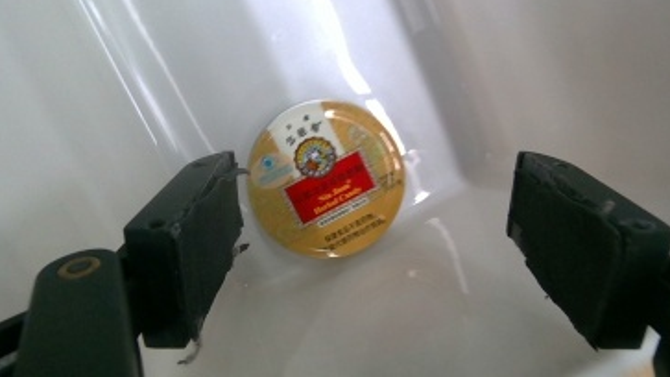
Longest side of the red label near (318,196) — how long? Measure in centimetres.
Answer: Around 3.5 cm, longest side.
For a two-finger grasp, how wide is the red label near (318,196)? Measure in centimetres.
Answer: Probably around 1.5 cm.
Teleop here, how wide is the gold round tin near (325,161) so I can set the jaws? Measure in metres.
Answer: Around 0.067 m across.
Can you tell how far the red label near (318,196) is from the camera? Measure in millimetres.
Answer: 174 mm from the camera.
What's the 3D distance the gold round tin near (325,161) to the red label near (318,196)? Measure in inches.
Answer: Close to 0.6 in.
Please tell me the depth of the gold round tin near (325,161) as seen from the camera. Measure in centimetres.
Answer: Looks like 17.3 cm.
